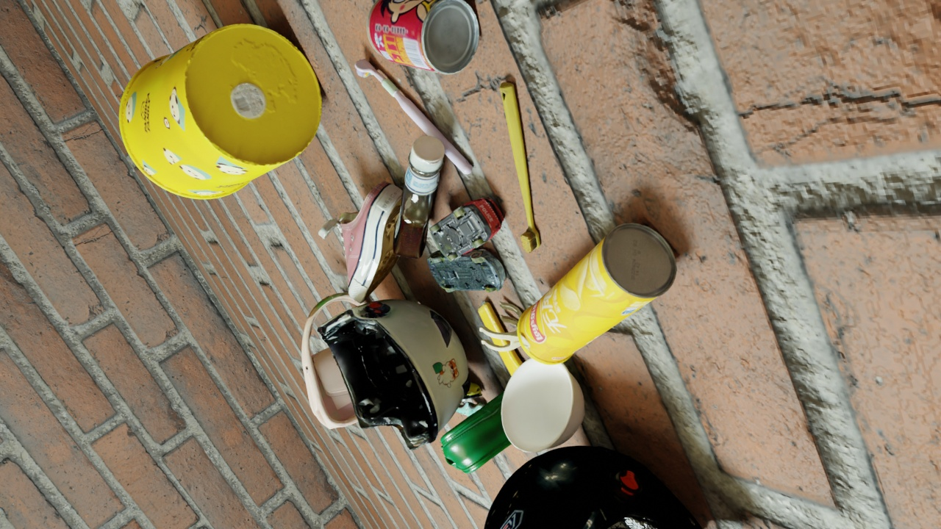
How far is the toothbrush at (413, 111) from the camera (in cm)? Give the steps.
Opposite edges: (357, 61), (471, 170)
True size across the line of sight ≈ 17.8 cm
Apparent size = √((471 - 357)² + (170 - 61)²) = 158 px
Focal length ≈ 670 px
Depth = focal length · true size / apparent size = 670 · 17.8 / 158 = 75.5 cm
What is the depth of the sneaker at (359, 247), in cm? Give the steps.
Opposite edges: (393, 184), (358, 302)
True size across the line of sight ≈ 17.6 cm
Apparent size = √((393 - 358)² + (302 - 184)²) = 123 px
Depth = focal length · true size / apparent size = 670 · 17.6 / 123 = 95.9 cm
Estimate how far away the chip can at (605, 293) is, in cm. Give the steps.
Opposite edges: (531, 358), (663, 237)
True size across the line of sight ≈ 17.4 cm
Apparent size = √((663 - 531)² + (358 - 237)²) = 179 px
Depth = focal length · true size / apparent size = 670 · 17.4 / 179 = 65.1 cm
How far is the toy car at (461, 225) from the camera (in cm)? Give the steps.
Opposite edges: (431, 255), (503, 214)
True size across the line of sight ≈ 9.6 cm
Apparent size = √((503 - 431)² + (255 - 214)²) = 83 px
Depth = focal length · true size / apparent size = 670 · 9.6 / 83 = 77.5 cm
